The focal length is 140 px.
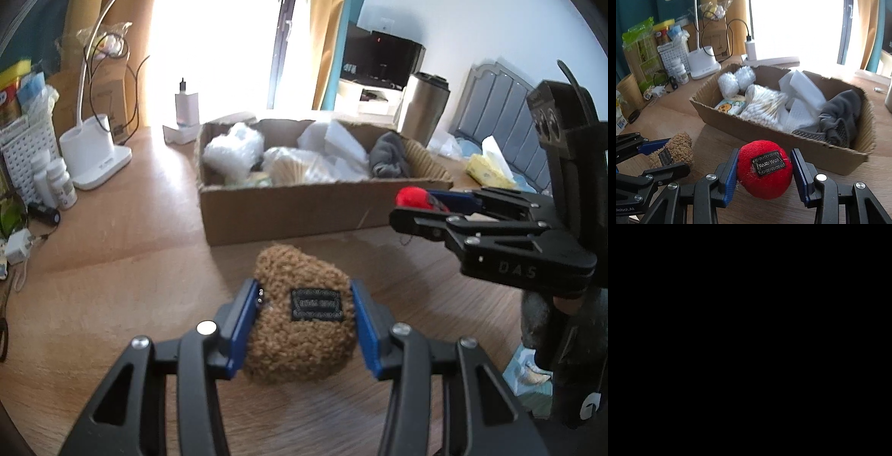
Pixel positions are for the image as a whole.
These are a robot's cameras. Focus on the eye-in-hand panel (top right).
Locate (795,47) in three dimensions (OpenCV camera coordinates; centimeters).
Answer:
(38.3, -61.2, 113.6)

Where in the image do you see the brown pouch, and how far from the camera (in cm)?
(679, 148), 13.6 cm

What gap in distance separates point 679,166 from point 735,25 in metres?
0.553

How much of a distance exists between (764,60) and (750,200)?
36.7 cm

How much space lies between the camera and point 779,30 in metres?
1.040

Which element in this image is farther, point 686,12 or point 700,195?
point 686,12

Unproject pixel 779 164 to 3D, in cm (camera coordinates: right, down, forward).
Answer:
(1.9, 4.0, 9.6)

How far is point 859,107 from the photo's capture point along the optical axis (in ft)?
0.505

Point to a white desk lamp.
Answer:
[703,64]

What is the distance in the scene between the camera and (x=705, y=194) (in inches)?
2.48

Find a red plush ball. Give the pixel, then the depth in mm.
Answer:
(760, 183), 90 mm

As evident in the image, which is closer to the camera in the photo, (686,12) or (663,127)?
(663,127)

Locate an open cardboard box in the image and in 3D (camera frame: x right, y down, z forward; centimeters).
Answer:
[811, 148], at (5.8, 3.7, 12.5)

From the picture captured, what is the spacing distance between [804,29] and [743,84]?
1.107 m

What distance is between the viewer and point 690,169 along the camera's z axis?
0.451 ft

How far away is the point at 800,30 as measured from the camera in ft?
3.283

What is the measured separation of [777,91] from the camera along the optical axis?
0.217m

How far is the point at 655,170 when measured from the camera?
0.100m

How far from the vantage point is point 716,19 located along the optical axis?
0.378 m

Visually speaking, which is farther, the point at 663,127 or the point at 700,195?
the point at 663,127

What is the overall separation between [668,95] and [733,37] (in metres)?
0.345
